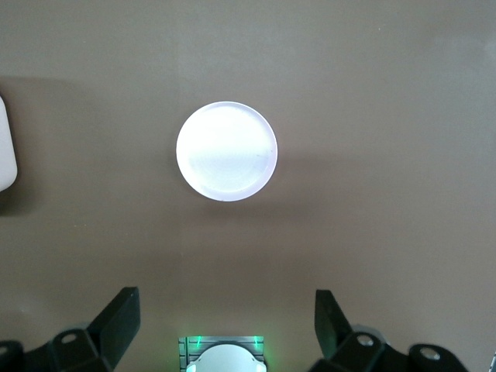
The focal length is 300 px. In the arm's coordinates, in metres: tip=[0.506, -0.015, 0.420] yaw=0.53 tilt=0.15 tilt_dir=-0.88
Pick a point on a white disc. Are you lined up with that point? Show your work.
White disc: at (226, 150)
Spot straight below the gripper: (236, 162)
Error right in the picture ≈ -0.019 m
Error up in the picture ≈ 0.021 m
Picture right, in the arm's axes = (cos(yaw), sin(yaw)) = (cos(0.53), sin(0.53)) = (0.863, 0.506)
Picture up, in the arm's axes = (-sin(yaw), cos(yaw)) = (-0.506, 0.863)
Move = error right × picture right + error up × picture up = -0.019 × (0.863, 0.506) + 0.021 × (-0.506, 0.863) = (-0.027, 0.009) m
Goal = tip + move = (0.506, -0.015) + (-0.027, 0.009) = (0.479, -0.006) m
Distance to move = √((-0.027)² + 0.009²) = 0.028 m
Lined up (within 0.02 m)? 0.028 ≥ 0.02, so no
